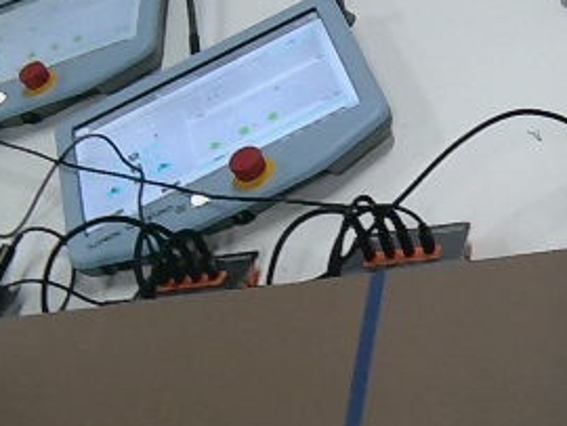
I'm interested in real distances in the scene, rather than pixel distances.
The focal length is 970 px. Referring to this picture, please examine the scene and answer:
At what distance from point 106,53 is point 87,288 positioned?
0.986ft

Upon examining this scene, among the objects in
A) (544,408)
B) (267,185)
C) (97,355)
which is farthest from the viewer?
(267,185)

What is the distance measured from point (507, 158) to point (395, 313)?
9.55 inches

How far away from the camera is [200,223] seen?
2.622ft

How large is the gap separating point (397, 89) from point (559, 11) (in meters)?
0.156

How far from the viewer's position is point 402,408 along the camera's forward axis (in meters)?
0.519

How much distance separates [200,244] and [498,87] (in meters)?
0.284

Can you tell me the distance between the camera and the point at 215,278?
75.0cm

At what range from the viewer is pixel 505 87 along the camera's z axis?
81.1cm

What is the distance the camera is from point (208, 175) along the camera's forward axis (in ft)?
2.748

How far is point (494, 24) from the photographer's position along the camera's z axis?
0.871 meters

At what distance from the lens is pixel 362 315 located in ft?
1.880

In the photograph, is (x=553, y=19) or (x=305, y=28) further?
(x=305, y=28)

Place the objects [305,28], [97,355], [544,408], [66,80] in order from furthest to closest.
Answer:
[66,80], [305,28], [97,355], [544,408]

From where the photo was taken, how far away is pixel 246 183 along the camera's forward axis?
807mm

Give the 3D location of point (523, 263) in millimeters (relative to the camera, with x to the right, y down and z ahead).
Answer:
(138, 28, 549)

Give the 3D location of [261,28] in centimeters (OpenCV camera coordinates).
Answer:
(-1.9, -17.3, 95.1)

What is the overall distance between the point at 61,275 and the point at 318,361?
361mm

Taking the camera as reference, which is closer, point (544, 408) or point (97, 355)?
point (544, 408)

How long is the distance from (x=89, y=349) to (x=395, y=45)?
424 mm

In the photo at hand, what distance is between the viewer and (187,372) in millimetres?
601

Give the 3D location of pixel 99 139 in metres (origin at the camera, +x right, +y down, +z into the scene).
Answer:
(-0.167, -0.066, 0.941)
